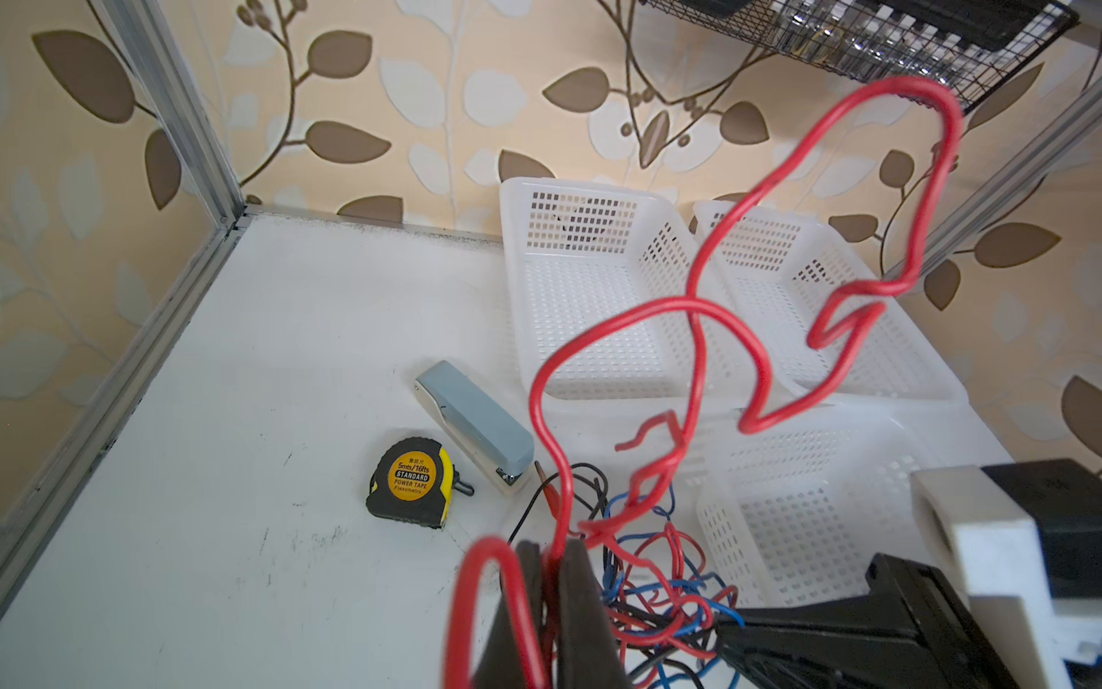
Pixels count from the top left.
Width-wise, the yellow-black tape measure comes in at nine centimetres.
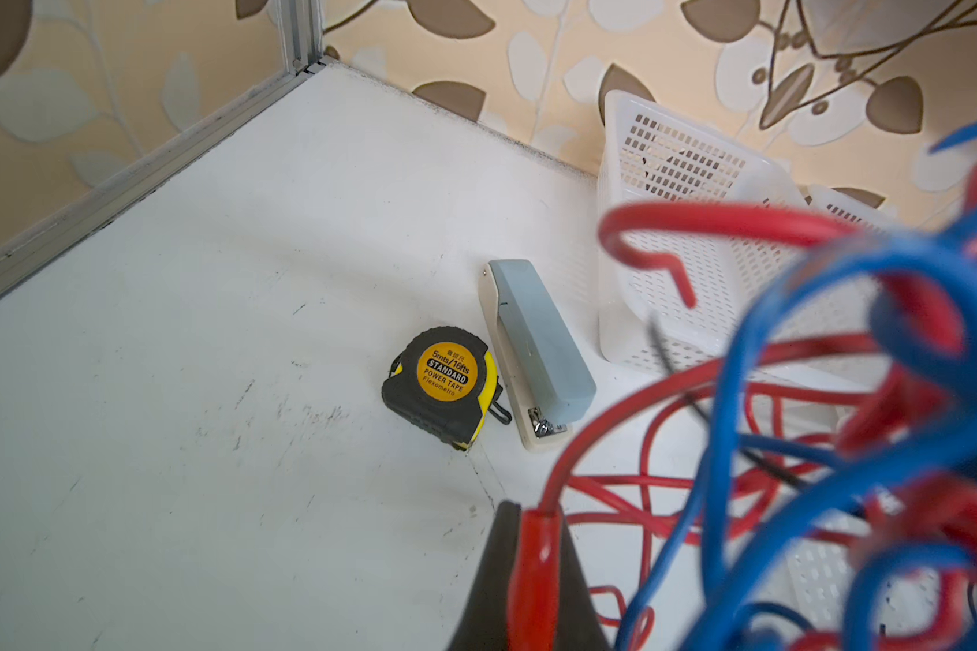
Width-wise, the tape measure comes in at nine centimetres.
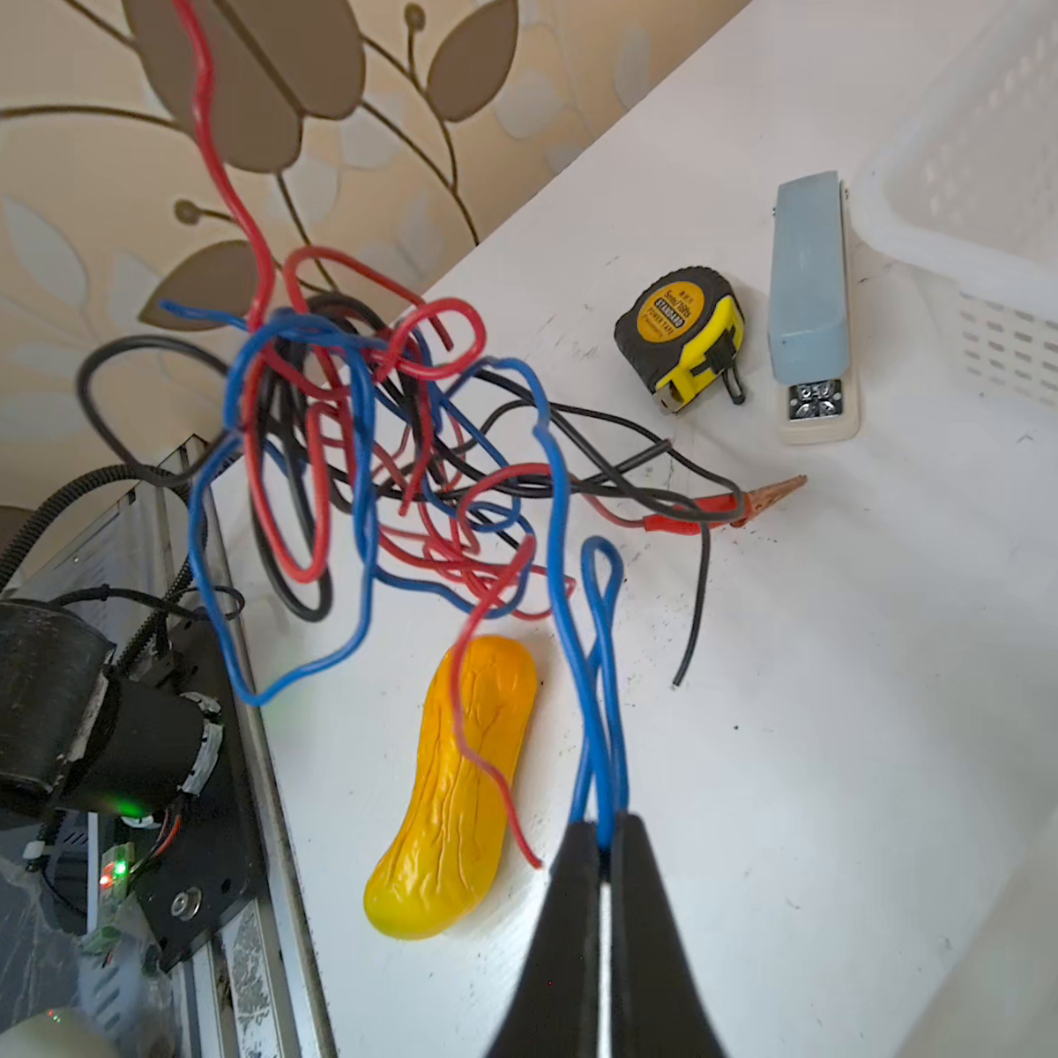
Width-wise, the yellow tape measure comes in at seven centimetres.
